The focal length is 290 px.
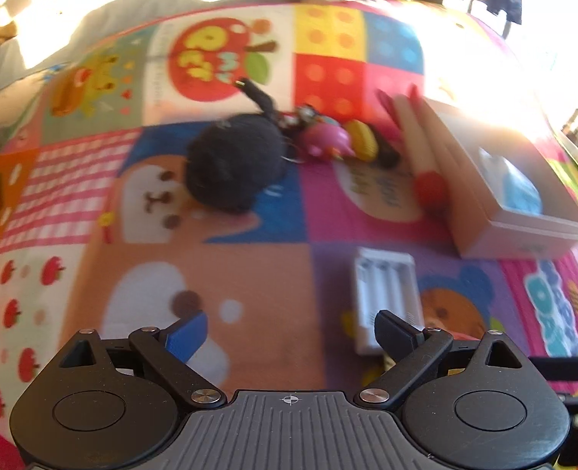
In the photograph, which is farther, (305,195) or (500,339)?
(305,195)

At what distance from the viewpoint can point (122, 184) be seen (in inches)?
10.19

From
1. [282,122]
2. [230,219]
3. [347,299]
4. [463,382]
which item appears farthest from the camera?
[282,122]

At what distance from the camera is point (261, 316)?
188 millimetres

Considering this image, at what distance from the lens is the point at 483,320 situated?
0.640 feet

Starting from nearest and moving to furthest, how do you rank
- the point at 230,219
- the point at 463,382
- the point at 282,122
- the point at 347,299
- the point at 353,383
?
1. the point at 463,382
2. the point at 353,383
3. the point at 347,299
4. the point at 230,219
5. the point at 282,122

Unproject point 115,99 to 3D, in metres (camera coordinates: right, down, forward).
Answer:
(-0.241, -0.191, 0.312)

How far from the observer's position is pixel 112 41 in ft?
1.024

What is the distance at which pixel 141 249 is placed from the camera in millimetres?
212

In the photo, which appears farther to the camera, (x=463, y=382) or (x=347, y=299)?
(x=347, y=299)

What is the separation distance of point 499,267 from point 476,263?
3.3cm

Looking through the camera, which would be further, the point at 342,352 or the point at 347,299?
the point at 347,299

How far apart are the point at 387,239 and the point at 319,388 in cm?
13.9

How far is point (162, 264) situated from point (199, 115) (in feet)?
0.725

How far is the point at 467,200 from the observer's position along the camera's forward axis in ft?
0.728

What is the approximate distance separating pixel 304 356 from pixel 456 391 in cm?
12.9

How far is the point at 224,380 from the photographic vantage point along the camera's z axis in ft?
0.520

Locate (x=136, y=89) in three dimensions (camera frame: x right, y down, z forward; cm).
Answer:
(-20.8, -20.1, 31.2)

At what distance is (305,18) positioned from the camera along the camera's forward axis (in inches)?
12.01

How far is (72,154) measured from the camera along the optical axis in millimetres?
306

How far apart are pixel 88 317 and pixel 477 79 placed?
61.6cm

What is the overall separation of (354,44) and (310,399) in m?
0.408

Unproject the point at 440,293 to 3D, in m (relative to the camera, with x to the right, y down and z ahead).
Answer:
(0.126, 0.048, 0.210)
